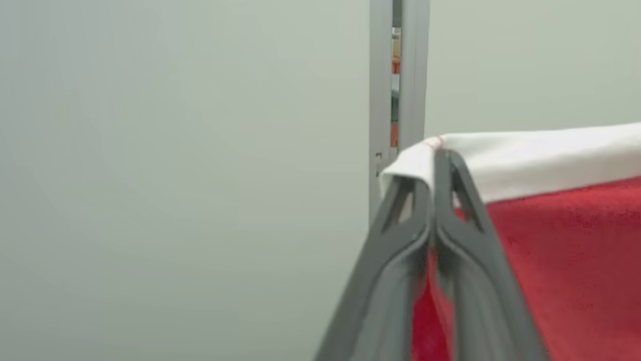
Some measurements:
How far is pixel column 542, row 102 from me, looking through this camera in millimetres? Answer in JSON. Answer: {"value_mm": 649}
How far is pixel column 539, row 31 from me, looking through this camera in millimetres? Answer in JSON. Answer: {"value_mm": 618}
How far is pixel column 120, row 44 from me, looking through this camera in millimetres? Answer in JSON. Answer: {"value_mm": 560}
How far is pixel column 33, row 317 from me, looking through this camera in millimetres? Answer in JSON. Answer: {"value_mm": 630}
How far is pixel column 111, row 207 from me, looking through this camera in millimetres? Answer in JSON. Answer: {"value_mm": 607}
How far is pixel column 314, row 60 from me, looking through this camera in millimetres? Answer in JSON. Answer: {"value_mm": 594}
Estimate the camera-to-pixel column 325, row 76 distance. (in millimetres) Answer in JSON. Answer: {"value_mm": 601}
